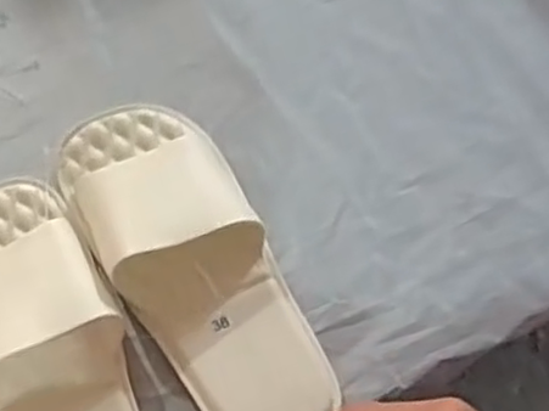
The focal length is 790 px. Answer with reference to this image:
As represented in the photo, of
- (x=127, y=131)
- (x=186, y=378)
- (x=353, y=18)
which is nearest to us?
(x=186, y=378)

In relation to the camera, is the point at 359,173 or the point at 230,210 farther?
the point at 359,173

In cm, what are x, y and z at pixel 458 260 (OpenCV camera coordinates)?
(10.9, 3.4, 51.8)

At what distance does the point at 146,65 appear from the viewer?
21.21 inches

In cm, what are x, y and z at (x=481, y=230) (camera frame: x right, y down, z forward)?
(12.3, 1.6, 52.5)

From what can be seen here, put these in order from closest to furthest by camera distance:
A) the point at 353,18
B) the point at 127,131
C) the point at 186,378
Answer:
the point at 186,378 → the point at 127,131 → the point at 353,18

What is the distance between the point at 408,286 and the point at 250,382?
0.12 m

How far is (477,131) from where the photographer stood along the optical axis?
561 mm

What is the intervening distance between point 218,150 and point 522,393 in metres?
0.79

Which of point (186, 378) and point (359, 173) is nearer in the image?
point (186, 378)

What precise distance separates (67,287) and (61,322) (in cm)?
2.2

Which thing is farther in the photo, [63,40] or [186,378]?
[63,40]

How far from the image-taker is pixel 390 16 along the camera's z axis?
58.6cm

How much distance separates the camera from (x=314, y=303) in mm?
503

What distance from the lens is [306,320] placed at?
48.4cm

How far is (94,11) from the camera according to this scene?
0.55 metres

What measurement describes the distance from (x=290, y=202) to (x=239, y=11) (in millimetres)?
148

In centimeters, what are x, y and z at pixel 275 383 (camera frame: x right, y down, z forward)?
(-0.1, 10.3, 46.4)

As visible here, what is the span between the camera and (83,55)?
539 mm

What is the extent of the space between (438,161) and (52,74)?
26.3cm

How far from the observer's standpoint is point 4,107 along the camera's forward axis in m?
0.52

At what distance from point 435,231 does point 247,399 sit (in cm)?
16.1

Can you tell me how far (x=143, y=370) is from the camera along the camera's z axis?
18.39 inches
